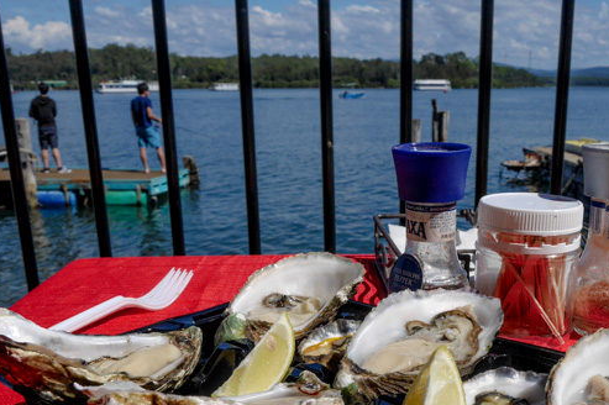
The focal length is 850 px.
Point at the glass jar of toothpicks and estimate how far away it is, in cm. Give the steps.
Pixel: (529, 259)
Edge pixels: (521, 193), (537, 335)
Apparent size = sqrt((537 - 521)^2 + (335 - 193)^2) = 143 px
Physical size ≈ 8.6 cm
Distance = focal length * physical size / apparent size = 850 * 8.6 / 143 = 51.1 cm
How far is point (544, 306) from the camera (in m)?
0.521
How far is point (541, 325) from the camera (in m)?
0.526
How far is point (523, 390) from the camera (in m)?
0.423
